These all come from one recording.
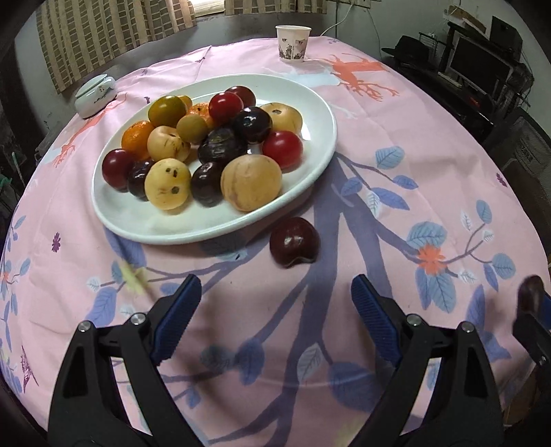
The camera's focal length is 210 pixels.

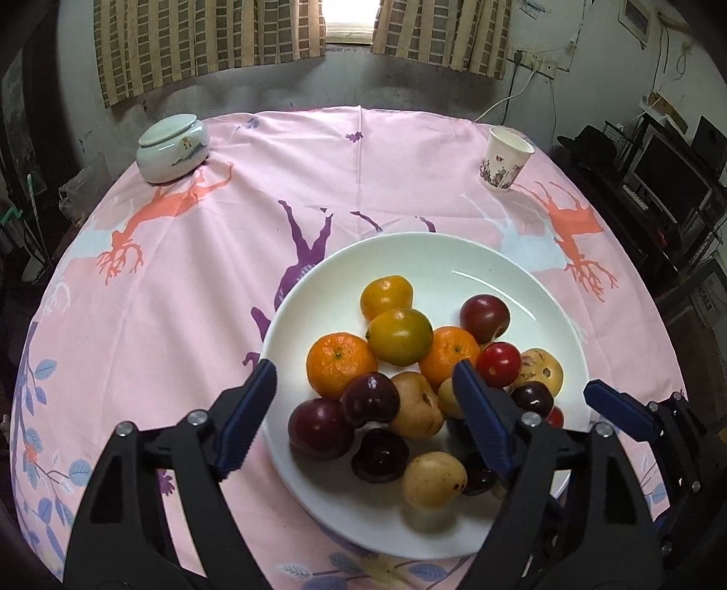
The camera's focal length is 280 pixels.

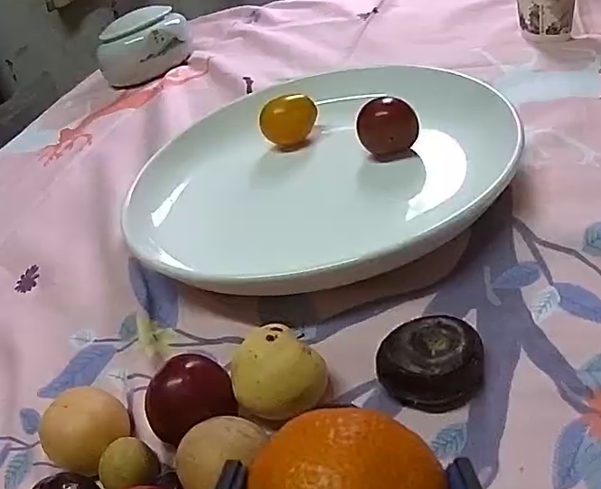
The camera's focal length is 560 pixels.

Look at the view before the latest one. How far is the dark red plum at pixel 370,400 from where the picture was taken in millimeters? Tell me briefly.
Close to 137 mm.
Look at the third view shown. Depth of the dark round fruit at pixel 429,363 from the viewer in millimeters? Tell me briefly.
About 210 mm.
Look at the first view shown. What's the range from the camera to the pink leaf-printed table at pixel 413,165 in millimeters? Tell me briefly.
Estimated at 178 mm.
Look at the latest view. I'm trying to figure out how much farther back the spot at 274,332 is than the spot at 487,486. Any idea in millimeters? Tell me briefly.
It's 44 mm deeper.
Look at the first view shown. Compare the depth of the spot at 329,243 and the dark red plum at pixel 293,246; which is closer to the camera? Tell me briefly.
The closer one is the dark red plum at pixel 293,246.
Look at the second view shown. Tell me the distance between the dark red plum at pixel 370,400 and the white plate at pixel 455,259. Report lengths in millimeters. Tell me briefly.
Looks like 160 mm.
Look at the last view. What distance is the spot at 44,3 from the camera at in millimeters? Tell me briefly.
It's roughly 1464 mm from the lens.
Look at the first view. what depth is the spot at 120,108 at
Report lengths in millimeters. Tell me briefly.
It's about 321 mm away.
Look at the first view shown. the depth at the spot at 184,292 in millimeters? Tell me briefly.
It's about 92 mm away.
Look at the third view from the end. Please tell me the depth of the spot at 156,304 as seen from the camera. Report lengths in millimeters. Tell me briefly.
Roughly 80 mm.
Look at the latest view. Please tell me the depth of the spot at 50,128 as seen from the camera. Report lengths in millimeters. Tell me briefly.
Roughly 687 mm.
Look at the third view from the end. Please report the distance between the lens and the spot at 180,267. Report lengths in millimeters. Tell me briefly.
I'd estimate 140 mm.
